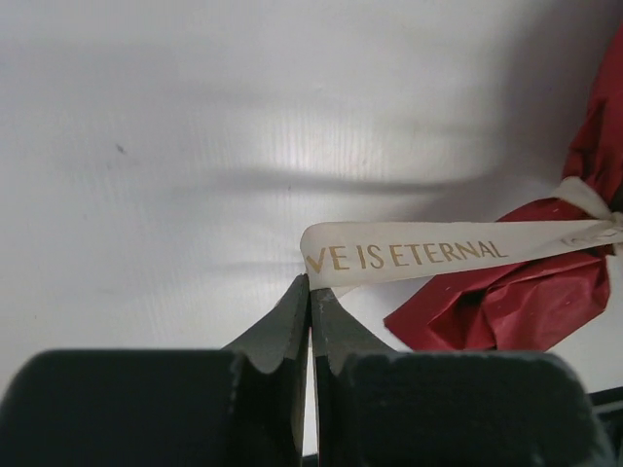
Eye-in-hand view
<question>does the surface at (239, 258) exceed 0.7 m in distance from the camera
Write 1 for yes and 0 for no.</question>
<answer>0</answer>
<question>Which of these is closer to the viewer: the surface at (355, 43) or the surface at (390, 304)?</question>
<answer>The surface at (355, 43)</answer>
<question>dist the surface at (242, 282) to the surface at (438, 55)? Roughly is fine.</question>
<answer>About 0.22 m</answer>
